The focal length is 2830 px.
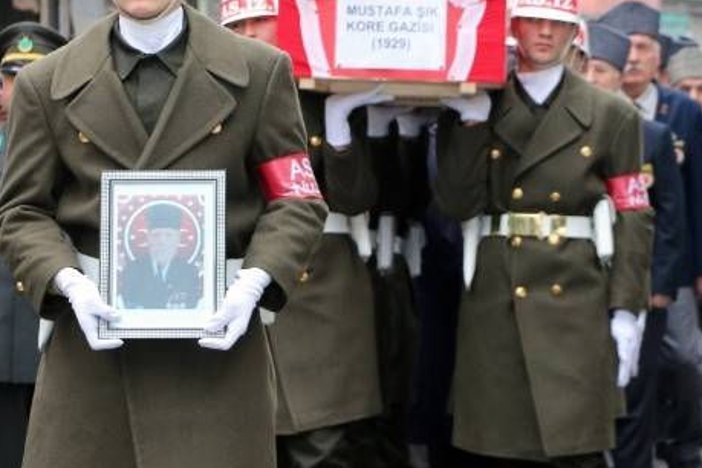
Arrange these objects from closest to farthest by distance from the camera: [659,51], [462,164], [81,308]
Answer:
1. [81,308]
2. [462,164]
3. [659,51]

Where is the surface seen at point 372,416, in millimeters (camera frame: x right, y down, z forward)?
(78, 668, 10387)

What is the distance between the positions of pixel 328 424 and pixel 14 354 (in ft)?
3.76

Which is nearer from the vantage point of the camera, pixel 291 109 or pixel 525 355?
pixel 291 109

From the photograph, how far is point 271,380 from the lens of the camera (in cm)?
722

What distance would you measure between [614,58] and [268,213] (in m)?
6.12

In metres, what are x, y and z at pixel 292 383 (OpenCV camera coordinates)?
(-0.21, 0.53, 10.02)

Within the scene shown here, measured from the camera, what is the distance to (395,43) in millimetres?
9714

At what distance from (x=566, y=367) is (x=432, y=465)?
213 centimetres

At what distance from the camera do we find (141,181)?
689cm

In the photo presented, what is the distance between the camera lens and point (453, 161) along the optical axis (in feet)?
33.1

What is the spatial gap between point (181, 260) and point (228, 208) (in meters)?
0.32

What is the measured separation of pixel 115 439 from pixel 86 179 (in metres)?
0.66

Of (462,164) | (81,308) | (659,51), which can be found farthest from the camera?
(659,51)

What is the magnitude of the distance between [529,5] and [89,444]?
3527 mm

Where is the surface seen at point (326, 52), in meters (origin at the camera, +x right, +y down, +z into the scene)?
(-0.08, -0.62, 9.76)

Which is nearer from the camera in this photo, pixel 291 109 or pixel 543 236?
pixel 291 109

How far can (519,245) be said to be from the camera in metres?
10.2

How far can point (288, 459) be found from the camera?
1011 centimetres

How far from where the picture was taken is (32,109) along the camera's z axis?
714 cm

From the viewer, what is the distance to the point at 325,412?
10048mm

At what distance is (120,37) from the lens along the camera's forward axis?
7181 mm
